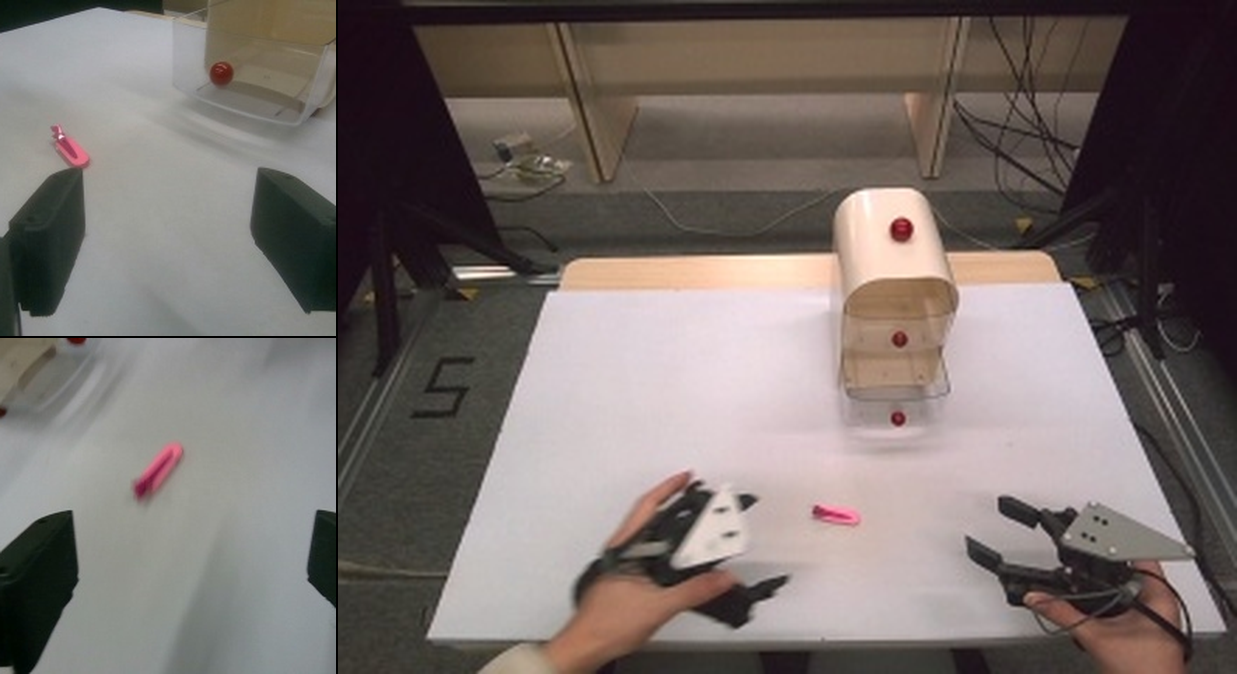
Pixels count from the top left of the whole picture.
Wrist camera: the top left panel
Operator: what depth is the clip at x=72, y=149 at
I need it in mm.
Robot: Approx. 247 millimetres
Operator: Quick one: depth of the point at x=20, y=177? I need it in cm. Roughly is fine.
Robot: Approx. 23 centimetres
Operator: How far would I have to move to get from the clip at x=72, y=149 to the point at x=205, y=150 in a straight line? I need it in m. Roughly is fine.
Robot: Approx. 0.11 metres
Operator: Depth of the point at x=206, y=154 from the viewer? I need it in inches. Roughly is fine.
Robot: Approx. 10 inches
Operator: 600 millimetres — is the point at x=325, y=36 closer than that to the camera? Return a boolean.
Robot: True
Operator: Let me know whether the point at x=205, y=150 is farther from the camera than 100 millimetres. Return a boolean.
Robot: True
